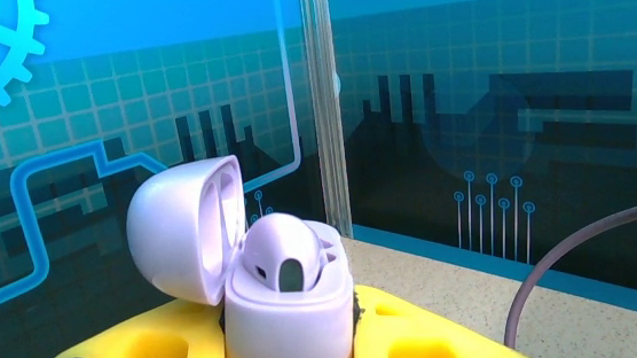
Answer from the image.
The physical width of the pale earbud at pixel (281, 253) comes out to 1.2 cm.
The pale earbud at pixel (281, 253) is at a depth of 6.4 cm.
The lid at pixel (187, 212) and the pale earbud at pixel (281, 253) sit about 1.5 cm from each other.
